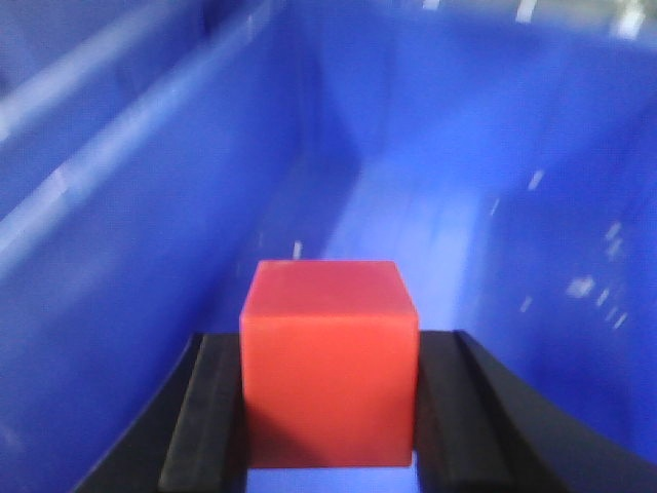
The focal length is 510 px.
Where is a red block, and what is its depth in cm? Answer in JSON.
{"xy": [332, 336], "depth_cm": 9.5}
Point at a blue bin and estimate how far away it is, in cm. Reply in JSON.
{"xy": [188, 141], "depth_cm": 32.6}
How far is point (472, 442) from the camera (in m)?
0.079
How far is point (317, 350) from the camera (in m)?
0.096
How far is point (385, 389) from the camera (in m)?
0.100
